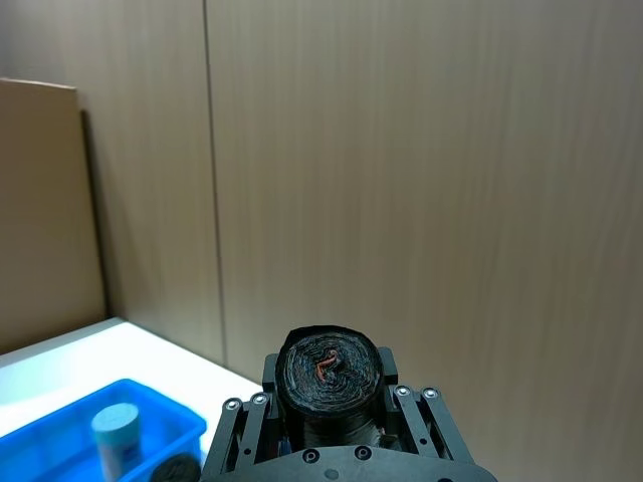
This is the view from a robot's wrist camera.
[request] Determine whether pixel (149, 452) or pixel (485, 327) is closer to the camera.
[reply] Pixel (485, 327).
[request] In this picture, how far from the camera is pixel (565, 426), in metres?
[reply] Roughly 0.404m.
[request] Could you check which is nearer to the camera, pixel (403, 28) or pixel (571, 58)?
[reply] Pixel (571, 58).
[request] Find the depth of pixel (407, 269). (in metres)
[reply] Roughly 0.476m.
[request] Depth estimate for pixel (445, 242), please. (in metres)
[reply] Roughly 0.443m.
